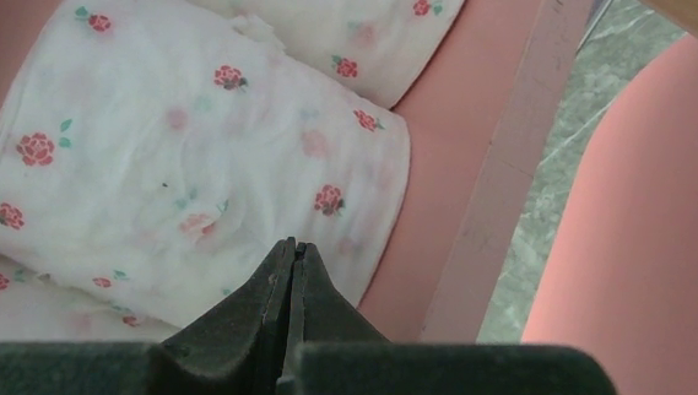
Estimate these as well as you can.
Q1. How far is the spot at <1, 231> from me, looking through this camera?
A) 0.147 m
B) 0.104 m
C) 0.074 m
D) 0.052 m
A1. A)

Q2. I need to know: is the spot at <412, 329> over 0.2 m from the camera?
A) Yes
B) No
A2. B)

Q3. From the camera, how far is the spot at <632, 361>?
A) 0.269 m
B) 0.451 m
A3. A)

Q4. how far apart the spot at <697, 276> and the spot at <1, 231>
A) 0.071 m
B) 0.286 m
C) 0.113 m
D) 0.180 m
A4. B)

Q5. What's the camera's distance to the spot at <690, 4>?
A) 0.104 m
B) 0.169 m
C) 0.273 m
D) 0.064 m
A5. C)

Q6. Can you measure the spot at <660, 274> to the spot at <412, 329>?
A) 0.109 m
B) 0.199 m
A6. B)

